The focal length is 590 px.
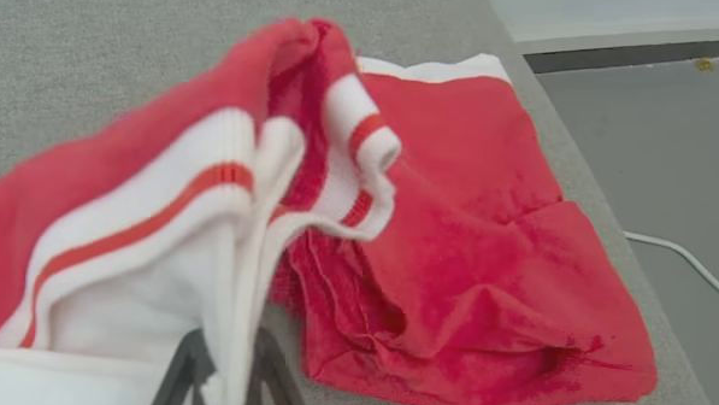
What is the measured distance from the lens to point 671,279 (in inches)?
31.31

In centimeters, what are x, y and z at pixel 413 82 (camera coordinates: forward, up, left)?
(29.5, 5.3, -2.3)

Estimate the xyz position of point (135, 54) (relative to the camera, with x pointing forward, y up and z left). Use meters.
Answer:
(0.305, 0.076, 0.114)

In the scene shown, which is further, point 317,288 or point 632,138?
point 632,138

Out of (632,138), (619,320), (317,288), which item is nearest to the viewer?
(317,288)

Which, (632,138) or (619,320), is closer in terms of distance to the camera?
(619,320)

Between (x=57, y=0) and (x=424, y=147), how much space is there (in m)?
0.214

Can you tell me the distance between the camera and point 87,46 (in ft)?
0.989

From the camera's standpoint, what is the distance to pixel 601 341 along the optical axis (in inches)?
9.14

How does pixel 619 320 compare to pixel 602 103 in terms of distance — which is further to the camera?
pixel 602 103

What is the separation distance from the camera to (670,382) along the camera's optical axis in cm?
27.2

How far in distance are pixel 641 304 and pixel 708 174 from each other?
709 millimetres

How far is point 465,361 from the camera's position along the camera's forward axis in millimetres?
220

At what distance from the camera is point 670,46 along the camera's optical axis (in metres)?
0.967

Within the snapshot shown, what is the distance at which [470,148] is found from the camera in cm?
28.4

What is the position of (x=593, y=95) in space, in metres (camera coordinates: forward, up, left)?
(0.948, 0.142, -0.322)

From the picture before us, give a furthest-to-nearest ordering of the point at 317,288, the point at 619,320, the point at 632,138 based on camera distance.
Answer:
the point at 632,138 > the point at 619,320 > the point at 317,288

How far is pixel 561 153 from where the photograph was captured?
341 mm

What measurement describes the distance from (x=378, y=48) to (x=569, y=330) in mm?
201

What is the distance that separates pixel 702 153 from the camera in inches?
36.67

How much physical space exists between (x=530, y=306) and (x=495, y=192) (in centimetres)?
6.4

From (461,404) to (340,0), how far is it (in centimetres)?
25.7

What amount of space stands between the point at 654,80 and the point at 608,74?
73 mm
